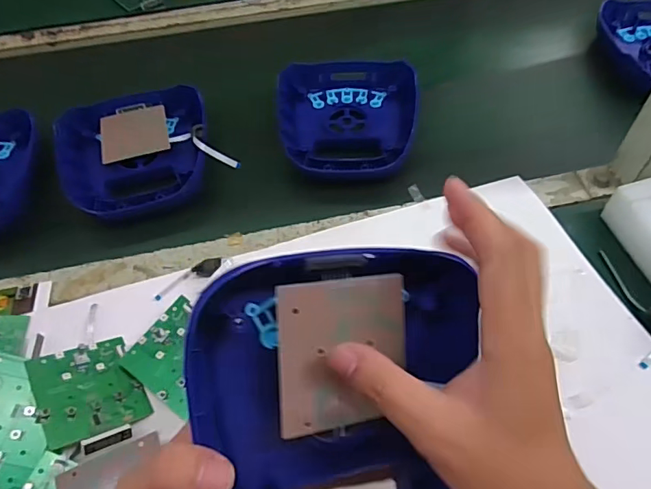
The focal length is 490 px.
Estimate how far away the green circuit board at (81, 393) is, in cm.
39.3
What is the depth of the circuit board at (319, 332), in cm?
26.7
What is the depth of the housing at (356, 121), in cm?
57.0
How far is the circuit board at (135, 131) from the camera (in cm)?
57.7
